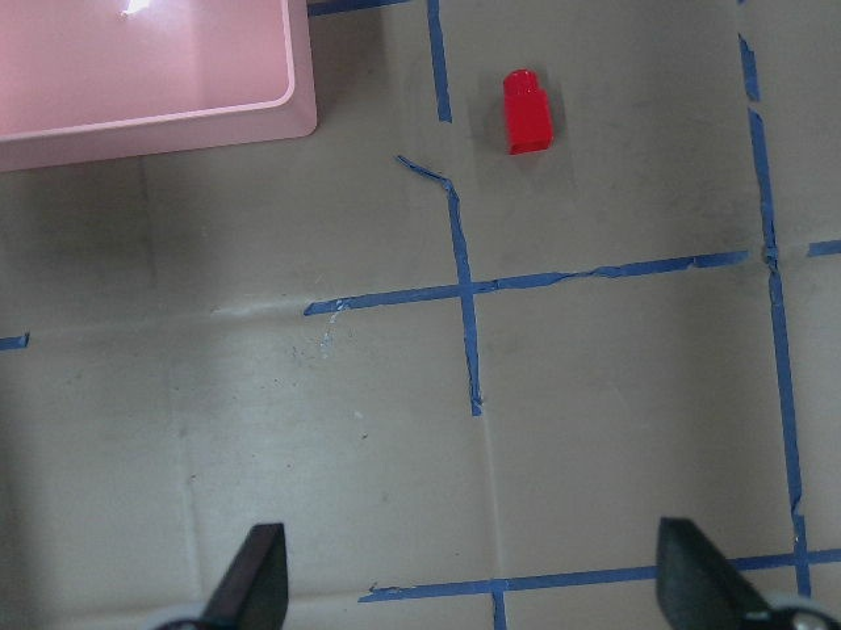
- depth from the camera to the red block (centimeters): 45
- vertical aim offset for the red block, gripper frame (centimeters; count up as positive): 18
